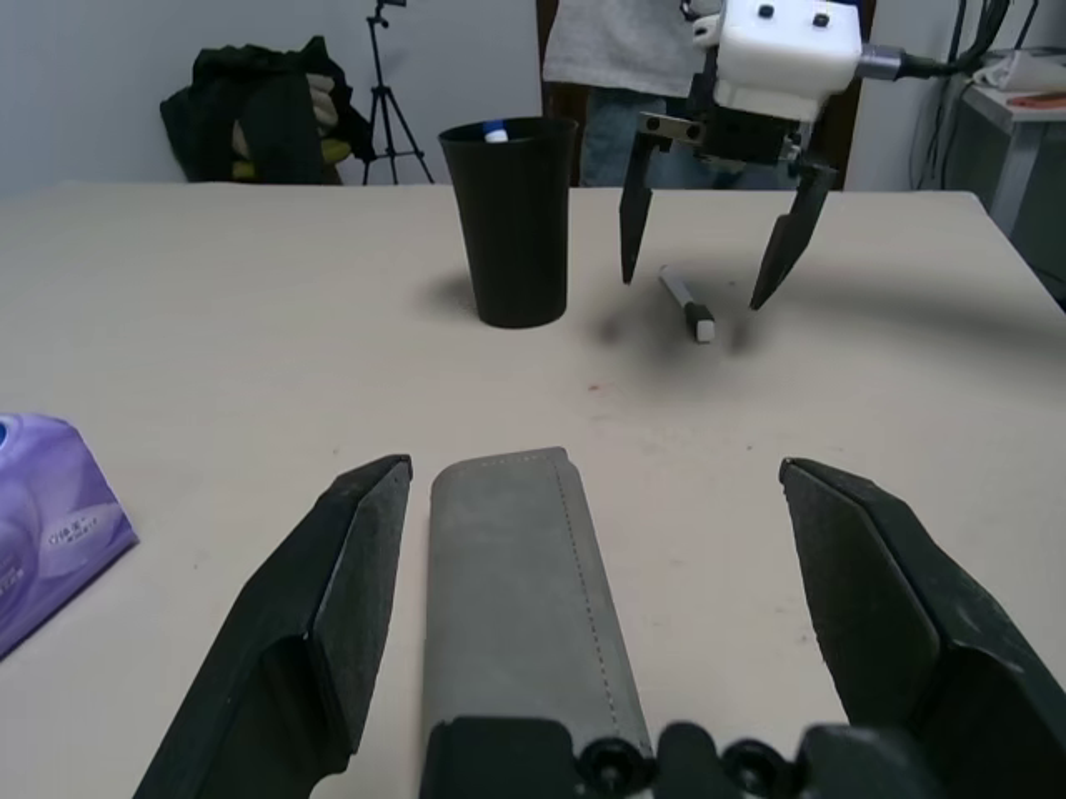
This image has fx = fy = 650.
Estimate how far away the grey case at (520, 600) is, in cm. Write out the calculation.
Physical size ≈ 5.5 cm
Edges: (428, 600), (610, 600)
Size in pixels = 610 − 428 = 182 px
Distance from the camera = focal length × physical size / size in pixels = 650 × 5.5 / 182 = 19.6 cm
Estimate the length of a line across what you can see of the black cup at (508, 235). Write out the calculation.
Physical size ≈ 13.1 cm
Edges: (508, 120), (508, 327)
Size in pixels = 327 − 120 = 207 px
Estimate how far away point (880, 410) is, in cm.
30.9
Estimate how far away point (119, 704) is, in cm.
20.3
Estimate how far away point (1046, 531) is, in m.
0.235
